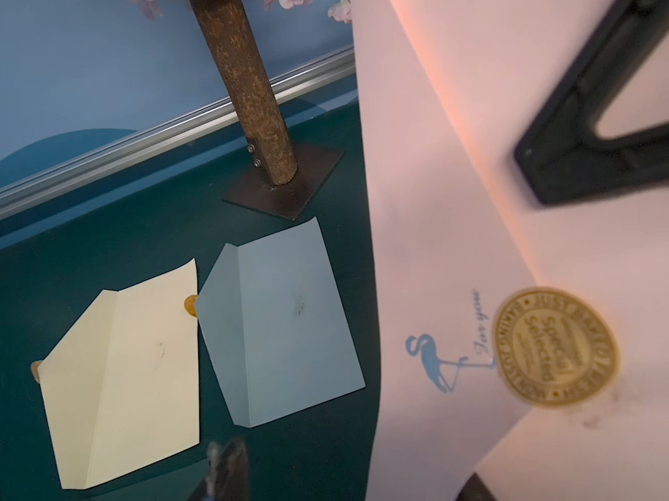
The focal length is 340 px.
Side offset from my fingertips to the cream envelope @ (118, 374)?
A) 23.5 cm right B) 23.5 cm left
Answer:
B
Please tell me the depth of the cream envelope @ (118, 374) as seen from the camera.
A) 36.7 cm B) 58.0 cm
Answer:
A
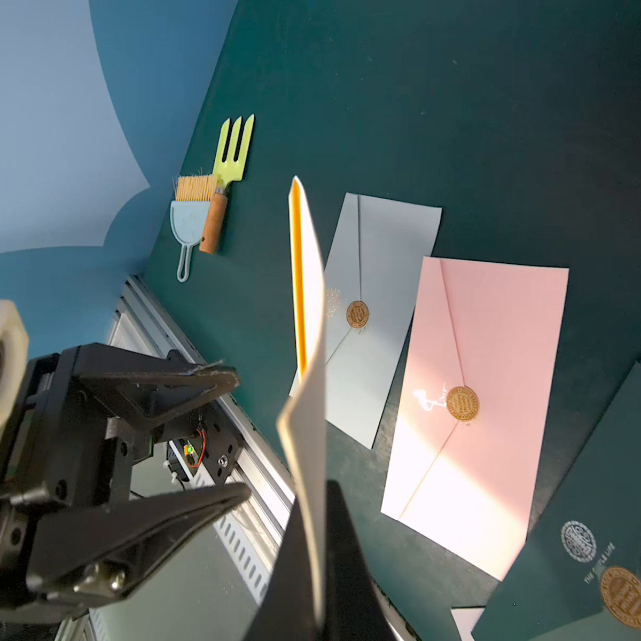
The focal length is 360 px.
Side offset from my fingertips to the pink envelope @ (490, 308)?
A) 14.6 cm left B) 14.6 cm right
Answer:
B
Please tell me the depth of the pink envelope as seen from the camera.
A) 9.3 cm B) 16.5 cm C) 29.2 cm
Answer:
C
